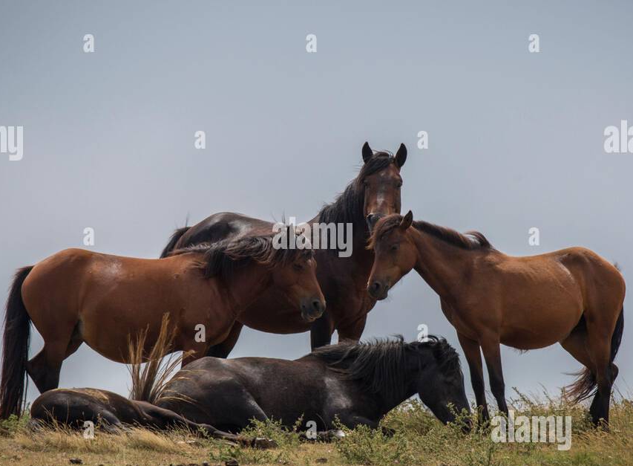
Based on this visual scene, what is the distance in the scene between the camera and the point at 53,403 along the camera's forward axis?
368 inches

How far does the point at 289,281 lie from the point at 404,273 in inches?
50.1

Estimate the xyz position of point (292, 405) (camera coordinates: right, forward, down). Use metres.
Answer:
(-0.24, 10.61, 1.74)

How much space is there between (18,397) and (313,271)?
3487 mm

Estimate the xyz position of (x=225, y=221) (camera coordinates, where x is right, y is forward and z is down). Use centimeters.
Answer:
(-118, 1371, -15)

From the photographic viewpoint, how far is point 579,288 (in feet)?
38.9

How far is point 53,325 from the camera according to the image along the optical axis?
11.4 metres

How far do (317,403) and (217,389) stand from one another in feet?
3.87

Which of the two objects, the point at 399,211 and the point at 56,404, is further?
the point at 399,211

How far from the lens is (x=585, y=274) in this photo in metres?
12.0

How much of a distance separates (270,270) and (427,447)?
2.97 m

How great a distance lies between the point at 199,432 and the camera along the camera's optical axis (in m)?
9.65

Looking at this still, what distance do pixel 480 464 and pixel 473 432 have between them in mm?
1353

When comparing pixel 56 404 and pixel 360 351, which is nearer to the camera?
pixel 56 404

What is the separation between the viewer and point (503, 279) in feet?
37.4

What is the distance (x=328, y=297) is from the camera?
12262 mm

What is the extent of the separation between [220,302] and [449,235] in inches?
101

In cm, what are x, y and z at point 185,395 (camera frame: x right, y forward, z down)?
(-126, 1002, 155)

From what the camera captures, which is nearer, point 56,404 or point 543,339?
point 56,404

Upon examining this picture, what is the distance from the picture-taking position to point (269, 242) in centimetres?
1152

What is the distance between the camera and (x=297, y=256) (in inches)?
450
